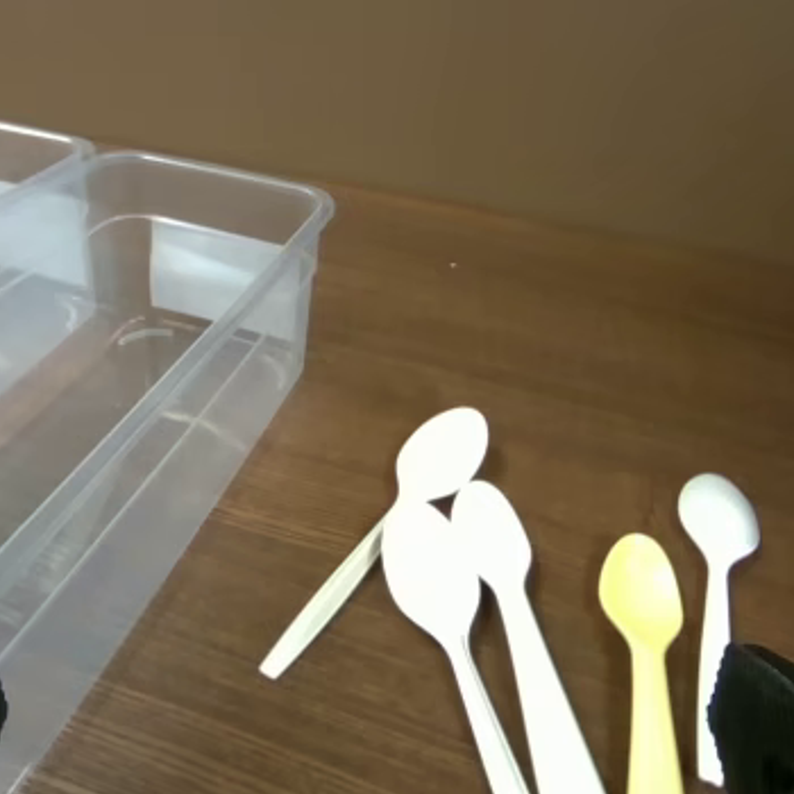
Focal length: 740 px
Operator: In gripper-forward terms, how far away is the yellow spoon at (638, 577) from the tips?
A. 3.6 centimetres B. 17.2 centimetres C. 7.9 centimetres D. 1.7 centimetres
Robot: B
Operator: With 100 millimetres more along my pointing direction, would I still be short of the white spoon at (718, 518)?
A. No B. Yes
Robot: B
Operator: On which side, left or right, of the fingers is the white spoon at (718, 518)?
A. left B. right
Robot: B
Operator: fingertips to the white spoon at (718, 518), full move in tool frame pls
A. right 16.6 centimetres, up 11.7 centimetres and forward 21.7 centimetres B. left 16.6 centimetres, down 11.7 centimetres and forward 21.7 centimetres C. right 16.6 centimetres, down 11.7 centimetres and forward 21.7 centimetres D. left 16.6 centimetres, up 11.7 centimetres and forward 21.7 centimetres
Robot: C
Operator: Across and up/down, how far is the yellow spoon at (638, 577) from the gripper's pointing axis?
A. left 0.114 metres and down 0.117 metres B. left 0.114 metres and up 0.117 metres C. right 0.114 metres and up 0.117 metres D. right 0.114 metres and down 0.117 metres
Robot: D
